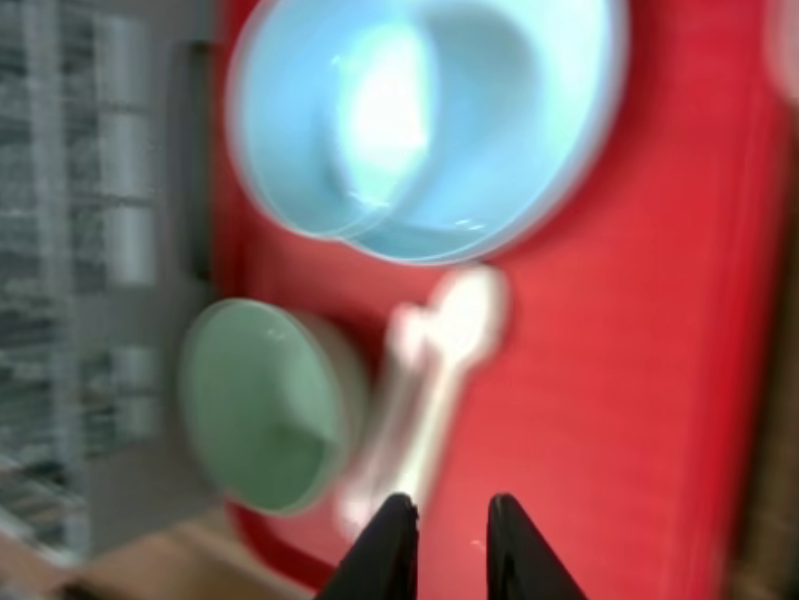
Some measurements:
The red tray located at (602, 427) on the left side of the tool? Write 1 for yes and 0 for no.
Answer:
0
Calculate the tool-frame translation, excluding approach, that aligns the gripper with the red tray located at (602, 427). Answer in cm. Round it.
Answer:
7 cm right and 9 cm down
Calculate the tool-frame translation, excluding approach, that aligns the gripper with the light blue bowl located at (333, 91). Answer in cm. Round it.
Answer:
7 cm left and 5 cm up
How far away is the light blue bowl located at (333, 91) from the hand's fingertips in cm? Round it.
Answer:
28 cm
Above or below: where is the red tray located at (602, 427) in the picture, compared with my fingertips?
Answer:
above
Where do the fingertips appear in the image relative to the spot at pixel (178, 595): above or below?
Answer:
above
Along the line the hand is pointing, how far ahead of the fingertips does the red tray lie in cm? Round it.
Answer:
15 cm
